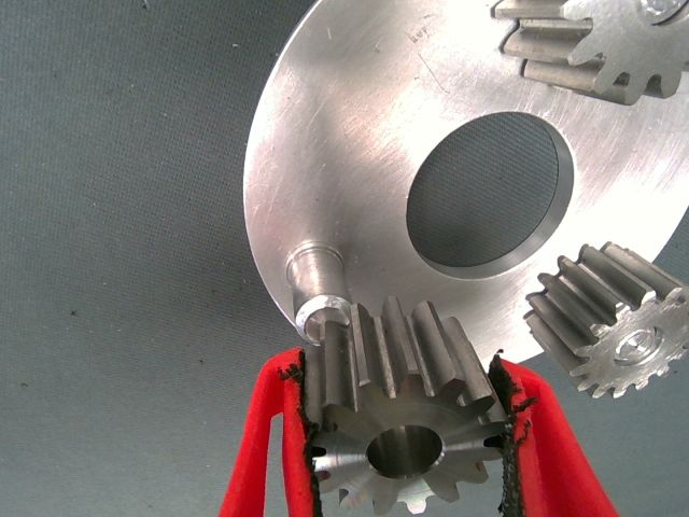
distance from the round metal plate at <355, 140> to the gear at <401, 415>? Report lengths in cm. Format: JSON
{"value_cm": 6.6}
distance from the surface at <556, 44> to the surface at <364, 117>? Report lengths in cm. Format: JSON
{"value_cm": 4.4}
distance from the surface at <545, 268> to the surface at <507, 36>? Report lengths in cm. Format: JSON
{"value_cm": 7.5}
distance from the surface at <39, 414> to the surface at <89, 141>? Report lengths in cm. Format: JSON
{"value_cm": 9.9}
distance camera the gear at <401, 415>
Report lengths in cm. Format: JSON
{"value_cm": 7.8}
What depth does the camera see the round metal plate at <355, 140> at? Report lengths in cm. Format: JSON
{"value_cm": 10.7}
